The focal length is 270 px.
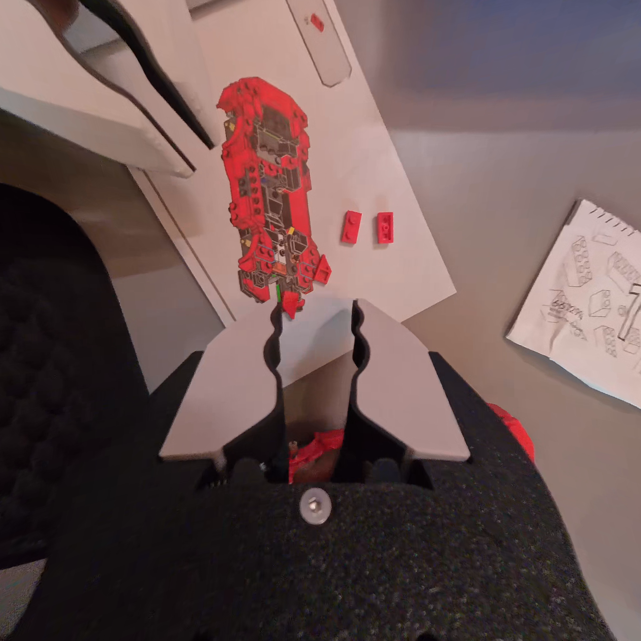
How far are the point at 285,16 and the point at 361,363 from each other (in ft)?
0.55

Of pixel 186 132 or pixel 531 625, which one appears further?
pixel 186 132

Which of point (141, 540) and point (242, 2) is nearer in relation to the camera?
point (141, 540)

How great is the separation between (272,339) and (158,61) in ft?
0.28

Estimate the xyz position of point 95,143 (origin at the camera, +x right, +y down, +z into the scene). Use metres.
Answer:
(-0.064, -0.051, 0.077)

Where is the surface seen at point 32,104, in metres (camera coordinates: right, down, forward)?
(-0.070, -0.053, 0.066)

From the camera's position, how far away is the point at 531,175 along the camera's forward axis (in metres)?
0.16

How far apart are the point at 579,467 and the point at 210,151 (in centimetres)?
31.0

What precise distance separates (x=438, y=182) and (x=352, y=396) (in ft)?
0.45

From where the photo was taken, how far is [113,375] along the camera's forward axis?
13.2 centimetres

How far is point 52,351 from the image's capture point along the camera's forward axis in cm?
12.3

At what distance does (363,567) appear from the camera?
0.04 meters

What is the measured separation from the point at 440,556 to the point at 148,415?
72 millimetres

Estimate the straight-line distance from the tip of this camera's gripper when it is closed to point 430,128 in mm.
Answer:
113

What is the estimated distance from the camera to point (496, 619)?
1.49 inches

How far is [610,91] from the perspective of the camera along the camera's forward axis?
15.5 cm

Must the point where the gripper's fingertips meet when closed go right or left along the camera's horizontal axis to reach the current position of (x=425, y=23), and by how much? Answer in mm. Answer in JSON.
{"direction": "right", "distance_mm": 56}

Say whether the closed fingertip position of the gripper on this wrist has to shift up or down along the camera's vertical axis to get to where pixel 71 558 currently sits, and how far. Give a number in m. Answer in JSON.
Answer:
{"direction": "down", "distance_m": 0.051}

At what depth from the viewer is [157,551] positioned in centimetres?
4.4

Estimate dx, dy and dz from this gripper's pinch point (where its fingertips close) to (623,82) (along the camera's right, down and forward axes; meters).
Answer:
(0.177, -0.128, 0.012)

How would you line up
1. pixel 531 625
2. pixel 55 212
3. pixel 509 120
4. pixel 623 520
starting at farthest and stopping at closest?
pixel 623 520, pixel 509 120, pixel 55 212, pixel 531 625

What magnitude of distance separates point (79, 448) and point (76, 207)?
0.12 metres

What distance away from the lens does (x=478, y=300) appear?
0.17 meters

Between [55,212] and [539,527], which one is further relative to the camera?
[55,212]

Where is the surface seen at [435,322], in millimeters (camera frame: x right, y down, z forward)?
(70, 1, 163)

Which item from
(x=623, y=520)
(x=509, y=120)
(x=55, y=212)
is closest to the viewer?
(x=55, y=212)

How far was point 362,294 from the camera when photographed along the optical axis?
0.15m
